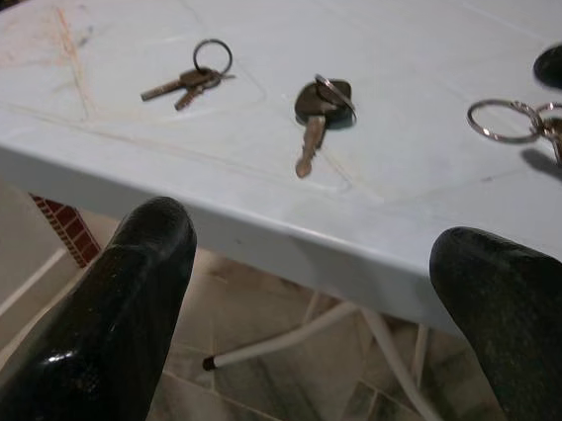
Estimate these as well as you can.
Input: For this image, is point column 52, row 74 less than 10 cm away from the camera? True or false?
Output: False.
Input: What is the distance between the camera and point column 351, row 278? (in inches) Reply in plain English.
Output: From the lens, point column 351, row 278 is about 7.4 in away.
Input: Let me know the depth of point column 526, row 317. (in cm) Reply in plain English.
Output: From the lens, point column 526, row 317 is about 6.7 cm away.
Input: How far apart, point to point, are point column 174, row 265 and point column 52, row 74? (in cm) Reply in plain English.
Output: Measured point to point, point column 174, row 265 and point column 52, row 74 are 27.9 cm apart.
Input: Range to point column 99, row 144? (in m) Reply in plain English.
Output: Relative to the camera, point column 99, row 144 sits at a depth of 0.237 m.
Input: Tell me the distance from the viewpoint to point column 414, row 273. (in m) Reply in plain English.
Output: The range from the camera to point column 414, row 273 is 0.171 m.
